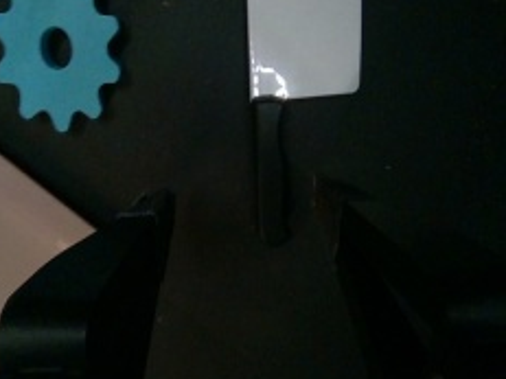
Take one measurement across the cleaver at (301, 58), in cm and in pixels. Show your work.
Real span ≈ 5.4 cm
Edge pixels: (250, 60), (358, 57)
Span in the image = √((358 − 250)² + (60 − 57)²) = 108 px
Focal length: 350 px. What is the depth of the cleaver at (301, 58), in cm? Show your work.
Distance from the camera = focal length × real span / span in the image = 350 × 5.4 / 108 = 17.5 cm
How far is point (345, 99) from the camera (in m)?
0.177
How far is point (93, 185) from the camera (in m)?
0.174
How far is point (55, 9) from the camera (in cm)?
15.5
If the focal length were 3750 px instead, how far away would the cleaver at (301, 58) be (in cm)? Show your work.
Distance from the camera = focal length × real span / span in the image = 3750 × 5.4 / 108 = 187.5 cm
